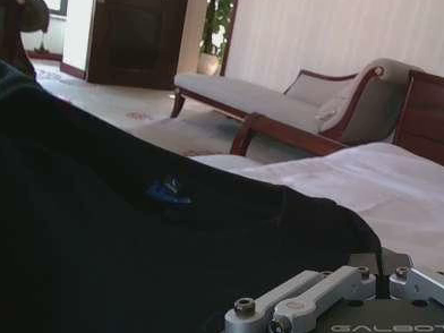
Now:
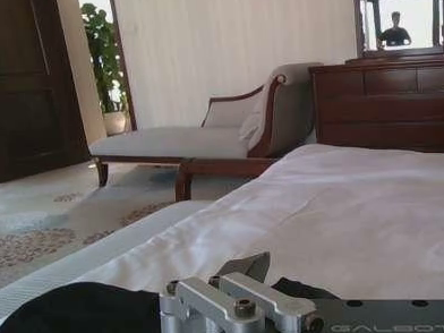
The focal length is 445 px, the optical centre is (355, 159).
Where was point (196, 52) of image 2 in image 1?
[304, 21]
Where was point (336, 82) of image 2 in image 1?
[433, 94]
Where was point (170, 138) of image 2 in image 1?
[250, 94]
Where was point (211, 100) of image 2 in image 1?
[301, 71]
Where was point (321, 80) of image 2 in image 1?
[417, 87]
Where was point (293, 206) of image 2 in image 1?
[355, 204]
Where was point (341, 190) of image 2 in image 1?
[416, 206]
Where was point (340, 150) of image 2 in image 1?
[423, 160]
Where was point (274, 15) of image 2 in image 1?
[393, 8]
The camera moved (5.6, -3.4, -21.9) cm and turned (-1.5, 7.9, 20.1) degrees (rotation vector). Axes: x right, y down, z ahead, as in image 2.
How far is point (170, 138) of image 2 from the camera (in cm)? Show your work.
Same point in image 1: (250, 94)
Lens distortion: small
Corrected for the turn = (250, 94) rotated by (1.5, -7.9, -20.1) degrees = (164, 132)
Parallax in x = 164 - 170 = -6 px, too small to triangulate
Depth ~ 346.1 cm
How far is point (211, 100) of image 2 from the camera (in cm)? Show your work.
Same point in image 1: (301, 71)
Lens distortion: small
Corrected for the turn = (301, 71) rotated by (1.5, -7.9, -20.1) degrees = (208, 92)
Parallax in y = 92 - 100 = -8 px, too small to triangulate
Depth ~ 393.4 cm
